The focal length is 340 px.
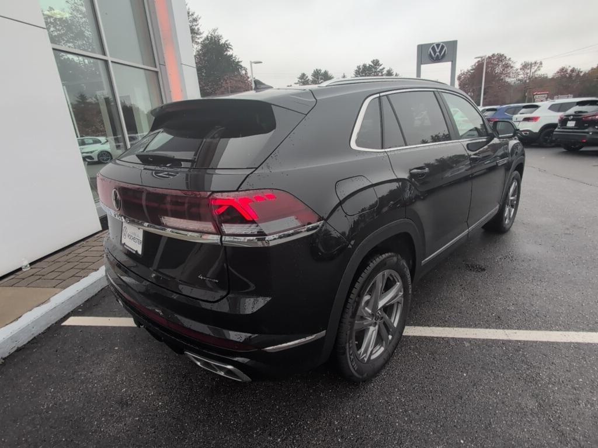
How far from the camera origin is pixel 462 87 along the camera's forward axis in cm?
6975

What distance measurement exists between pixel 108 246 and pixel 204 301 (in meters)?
1.08

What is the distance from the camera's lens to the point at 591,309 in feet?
9.17

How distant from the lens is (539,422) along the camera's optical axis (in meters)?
1.83

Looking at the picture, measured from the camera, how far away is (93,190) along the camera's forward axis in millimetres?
6016

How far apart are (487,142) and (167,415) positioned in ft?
11.8

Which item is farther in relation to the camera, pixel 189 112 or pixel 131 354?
pixel 131 354

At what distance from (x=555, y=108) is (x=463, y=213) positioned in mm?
13430

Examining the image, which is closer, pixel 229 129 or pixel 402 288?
pixel 229 129

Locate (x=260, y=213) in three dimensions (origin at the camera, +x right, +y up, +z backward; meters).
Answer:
(-0.16, 0.04, -1.43)

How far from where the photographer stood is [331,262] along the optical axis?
1.65 m

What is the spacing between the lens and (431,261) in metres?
2.65

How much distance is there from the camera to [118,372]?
2365 mm

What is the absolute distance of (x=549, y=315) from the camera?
9.00ft

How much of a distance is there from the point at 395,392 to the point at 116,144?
6612 mm

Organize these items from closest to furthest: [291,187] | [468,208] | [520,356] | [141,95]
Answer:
[291,187] → [520,356] → [468,208] → [141,95]

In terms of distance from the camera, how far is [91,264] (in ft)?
12.7

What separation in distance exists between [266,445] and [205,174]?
4.72 ft

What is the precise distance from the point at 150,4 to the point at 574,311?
8.69m

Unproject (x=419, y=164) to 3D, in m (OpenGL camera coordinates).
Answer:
(0.82, 0.40, -2.32)

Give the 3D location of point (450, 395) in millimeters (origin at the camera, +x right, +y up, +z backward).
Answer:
(898, -1019, -2027)

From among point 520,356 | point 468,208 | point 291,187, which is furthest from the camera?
point 468,208
